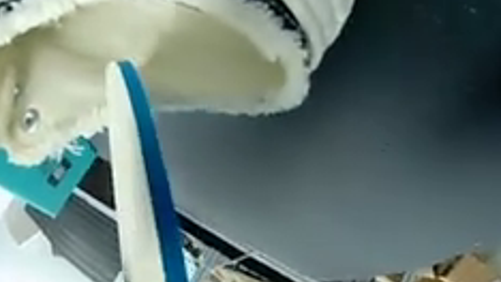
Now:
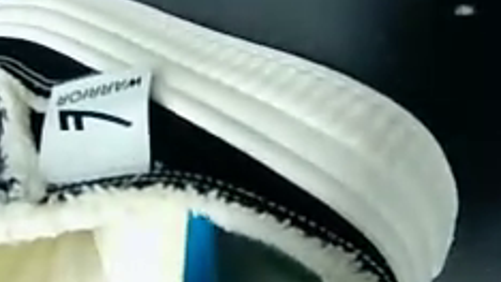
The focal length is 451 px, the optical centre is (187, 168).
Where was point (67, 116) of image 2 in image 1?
out of view
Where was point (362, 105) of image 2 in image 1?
out of view
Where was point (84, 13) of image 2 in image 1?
out of view
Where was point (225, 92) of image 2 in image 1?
out of view
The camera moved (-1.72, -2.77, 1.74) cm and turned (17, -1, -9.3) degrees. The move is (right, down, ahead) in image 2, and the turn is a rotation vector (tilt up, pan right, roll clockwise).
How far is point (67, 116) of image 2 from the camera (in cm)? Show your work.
In image 1: out of view, so can't triangulate
Estimated depth ≈ 13.2 cm
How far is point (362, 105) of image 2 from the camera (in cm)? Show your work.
In image 1: out of view, so can't triangulate
Estimated depth ≈ 11.0 cm
